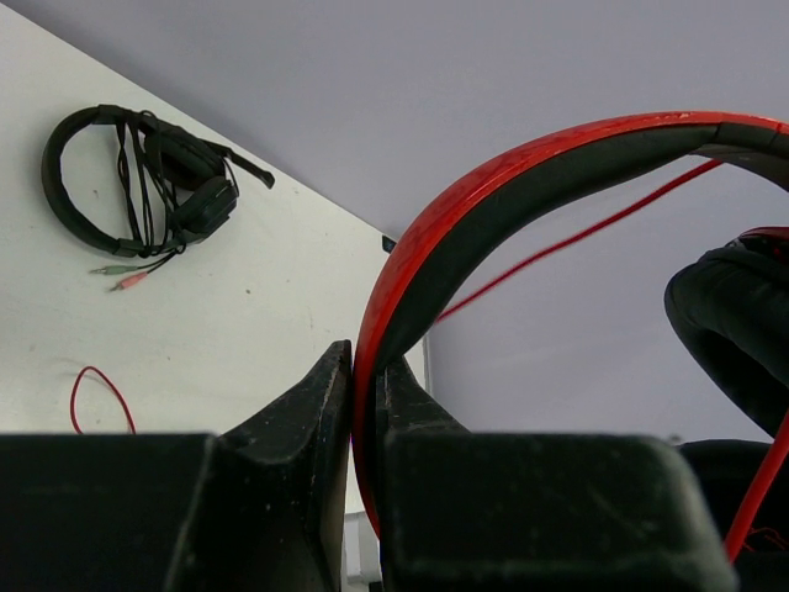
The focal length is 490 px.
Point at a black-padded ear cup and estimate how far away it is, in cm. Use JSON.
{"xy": [190, 163], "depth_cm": 54.1}
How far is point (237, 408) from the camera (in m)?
0.579
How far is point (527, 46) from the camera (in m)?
0.563
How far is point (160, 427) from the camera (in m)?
0.503
